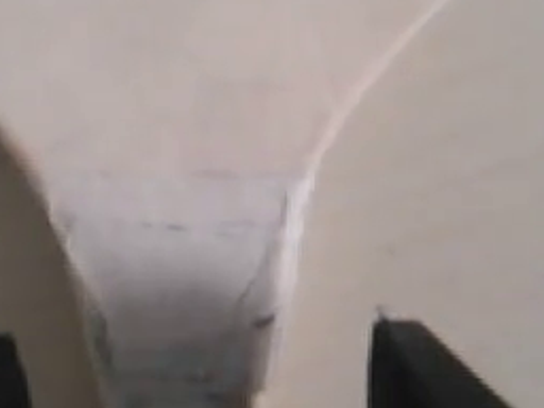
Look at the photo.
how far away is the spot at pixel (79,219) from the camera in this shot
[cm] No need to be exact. 13cm
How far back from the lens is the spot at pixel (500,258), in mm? 147mm
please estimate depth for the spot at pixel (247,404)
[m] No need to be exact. 0.14m
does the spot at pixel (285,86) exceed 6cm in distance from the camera Yes
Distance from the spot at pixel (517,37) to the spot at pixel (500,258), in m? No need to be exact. 0.03m
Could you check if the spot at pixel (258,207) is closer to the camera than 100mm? No
